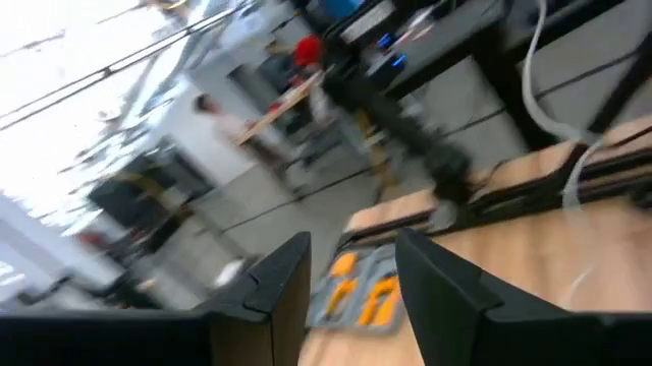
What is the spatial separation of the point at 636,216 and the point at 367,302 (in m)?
0.452

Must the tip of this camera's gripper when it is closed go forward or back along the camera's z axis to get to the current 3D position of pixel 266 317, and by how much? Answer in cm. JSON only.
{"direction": "back", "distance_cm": 5.6}

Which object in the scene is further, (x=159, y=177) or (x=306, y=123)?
(x=306, y=123)

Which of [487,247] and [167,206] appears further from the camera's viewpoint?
[167,206]

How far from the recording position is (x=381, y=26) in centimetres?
46.7

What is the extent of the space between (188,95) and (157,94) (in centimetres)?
38.5

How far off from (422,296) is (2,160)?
14.597ft

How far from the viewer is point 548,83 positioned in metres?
2.204

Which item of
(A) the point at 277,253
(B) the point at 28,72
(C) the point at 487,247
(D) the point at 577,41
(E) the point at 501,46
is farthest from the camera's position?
(B) the point at 28,72

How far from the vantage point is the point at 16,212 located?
9.221 ft

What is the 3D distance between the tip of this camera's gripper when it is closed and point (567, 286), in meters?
0.478

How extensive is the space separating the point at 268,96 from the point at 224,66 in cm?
104.7

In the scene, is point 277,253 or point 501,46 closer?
point 277,253

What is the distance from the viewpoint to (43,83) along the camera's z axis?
3387 millimetres

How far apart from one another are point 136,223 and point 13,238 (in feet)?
3.819

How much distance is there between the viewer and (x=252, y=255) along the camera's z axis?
3263 millimetres

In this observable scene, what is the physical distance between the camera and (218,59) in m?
4.453

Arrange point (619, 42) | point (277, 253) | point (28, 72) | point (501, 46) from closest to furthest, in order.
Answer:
point (277, 253)
point (501, 46)
point (619, 42)
point (28, 72)

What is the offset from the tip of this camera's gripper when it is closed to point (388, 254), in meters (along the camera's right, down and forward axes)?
(0.123, 0.133, 0.620)

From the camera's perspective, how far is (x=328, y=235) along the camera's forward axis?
2.798 meters

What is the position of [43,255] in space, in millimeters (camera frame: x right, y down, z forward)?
(-2455, 602, 2807)

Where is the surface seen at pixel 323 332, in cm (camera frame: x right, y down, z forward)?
(-1.1, 31.9, 71.2)

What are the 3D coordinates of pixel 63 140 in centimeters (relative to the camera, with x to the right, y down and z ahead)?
(-285.2, -48.7, 351.2)

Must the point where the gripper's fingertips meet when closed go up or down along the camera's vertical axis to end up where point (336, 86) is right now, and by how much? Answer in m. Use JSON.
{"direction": "up", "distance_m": 0.192}

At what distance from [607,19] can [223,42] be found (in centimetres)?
411.0

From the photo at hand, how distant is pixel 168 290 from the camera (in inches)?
141.44

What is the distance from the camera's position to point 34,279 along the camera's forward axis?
9.125ft
